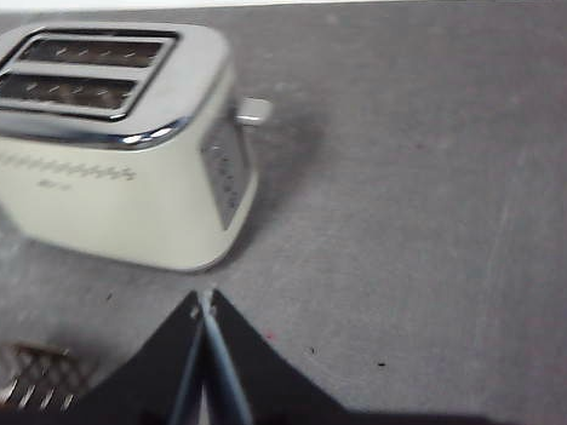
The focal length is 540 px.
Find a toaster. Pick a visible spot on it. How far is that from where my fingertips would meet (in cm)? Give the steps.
Where the fingertips would meet: pixel (209, 330), depth ≈ 12.3 cm
Toaster: pixel (99, 128), depth ≈ 38.6 cm
Ahead = object depth - fingertip depth = 38.6 - 12.3 = 26.3 cm
Right of the fingertips ≈ -7.5 cm
Down from the fingertips ≈ -7.9 cm
Total distance = sqrt(ahead^2 + right^2 + down^2) = sqrt(26.3^2 + (-7.5)^2 + (-7.9)^2) = 28.5 cm
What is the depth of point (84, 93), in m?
0.429
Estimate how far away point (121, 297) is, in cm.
50.8
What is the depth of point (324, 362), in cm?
42.7
